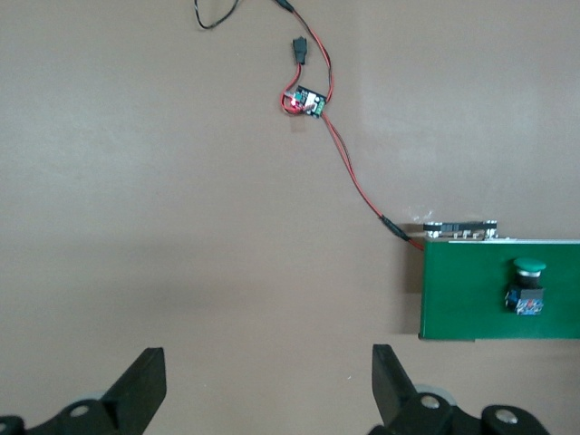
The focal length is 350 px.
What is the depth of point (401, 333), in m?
0.59
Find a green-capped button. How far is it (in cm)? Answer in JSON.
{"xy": [528, 265], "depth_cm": 49.8}
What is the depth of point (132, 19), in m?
0.54
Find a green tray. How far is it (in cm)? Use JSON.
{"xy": [468, 276], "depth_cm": 51.2}
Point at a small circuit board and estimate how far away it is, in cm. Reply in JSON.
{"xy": [313, 101], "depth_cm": 54.3}
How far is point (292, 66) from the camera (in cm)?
54.6
